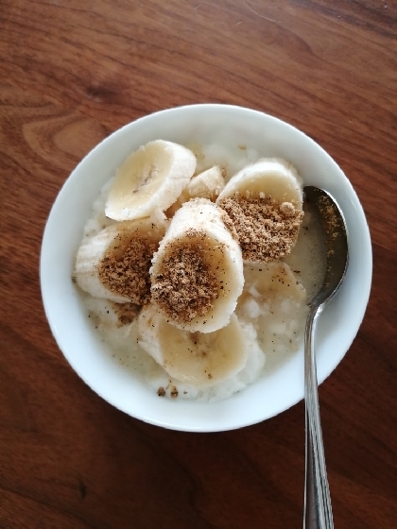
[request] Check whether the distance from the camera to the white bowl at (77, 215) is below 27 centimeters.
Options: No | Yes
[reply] No
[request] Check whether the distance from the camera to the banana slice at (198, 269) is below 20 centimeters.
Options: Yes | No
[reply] No
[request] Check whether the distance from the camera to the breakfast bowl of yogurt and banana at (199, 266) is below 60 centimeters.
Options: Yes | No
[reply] Yes
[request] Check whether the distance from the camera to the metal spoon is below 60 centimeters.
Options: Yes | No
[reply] Yes
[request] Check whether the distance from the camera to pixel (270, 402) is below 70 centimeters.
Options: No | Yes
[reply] Yes
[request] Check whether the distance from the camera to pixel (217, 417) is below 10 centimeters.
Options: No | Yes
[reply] No
